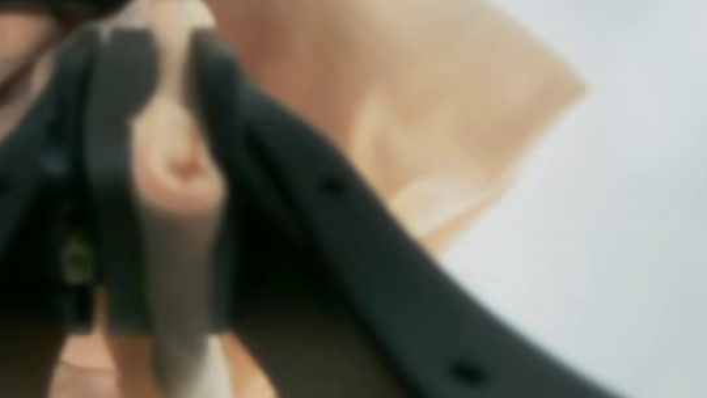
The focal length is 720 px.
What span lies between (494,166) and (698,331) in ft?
0.21

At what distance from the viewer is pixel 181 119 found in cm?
9.3

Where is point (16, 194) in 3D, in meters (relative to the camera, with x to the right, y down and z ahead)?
(-0.038, 0.000, 0.076)

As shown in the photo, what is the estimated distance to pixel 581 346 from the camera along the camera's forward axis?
0.22 metres

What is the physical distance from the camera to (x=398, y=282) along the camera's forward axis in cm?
7.2

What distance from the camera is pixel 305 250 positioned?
0.08 m

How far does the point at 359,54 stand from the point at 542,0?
0.06 m

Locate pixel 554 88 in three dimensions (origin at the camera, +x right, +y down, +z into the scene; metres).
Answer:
(0.057, -0.034, 0.231)

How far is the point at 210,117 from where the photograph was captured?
0.309ft

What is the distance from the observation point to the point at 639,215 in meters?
0.23

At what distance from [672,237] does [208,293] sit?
0.547 ft

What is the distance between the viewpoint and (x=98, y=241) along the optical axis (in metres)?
0.09

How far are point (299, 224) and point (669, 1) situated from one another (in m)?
0.19

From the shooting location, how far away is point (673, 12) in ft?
0.77

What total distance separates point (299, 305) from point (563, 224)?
15.9 centimetres

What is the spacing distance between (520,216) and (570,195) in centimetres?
1.5

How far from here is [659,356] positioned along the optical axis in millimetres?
222

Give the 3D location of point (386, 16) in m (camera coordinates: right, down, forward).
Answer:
(0.010, -0.056, 0.226)
